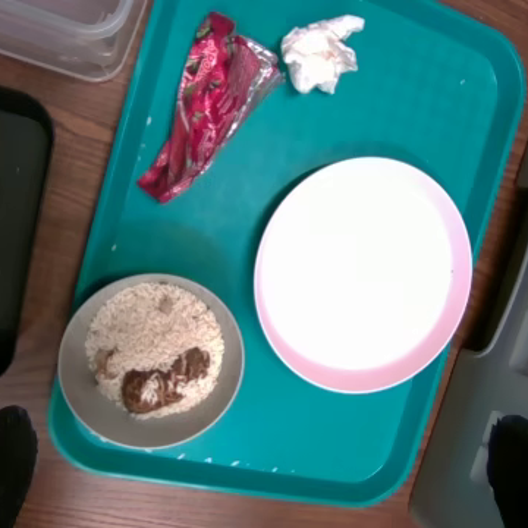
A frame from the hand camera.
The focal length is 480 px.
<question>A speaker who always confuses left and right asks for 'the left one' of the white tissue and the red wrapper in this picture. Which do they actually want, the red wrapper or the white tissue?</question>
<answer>the white tissue</answer>
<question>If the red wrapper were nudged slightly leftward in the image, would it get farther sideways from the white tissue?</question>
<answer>yes</answer>
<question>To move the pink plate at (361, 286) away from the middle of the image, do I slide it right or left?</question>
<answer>right</answer>
